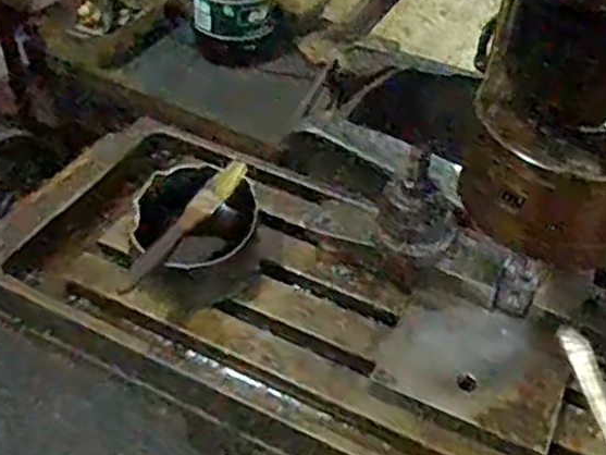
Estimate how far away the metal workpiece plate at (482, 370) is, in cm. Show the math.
Edges: (379, 345), (558, 422)
Physical span: about 14.2 cm
Apparent span = sqrt((558 - 379)^2 + (422 - 345)^2) = 195 px
Focal length: about 730 px
Distance = focal length * physical span / apparent span = 730 * 14.2 / 195 = 53.2 cm
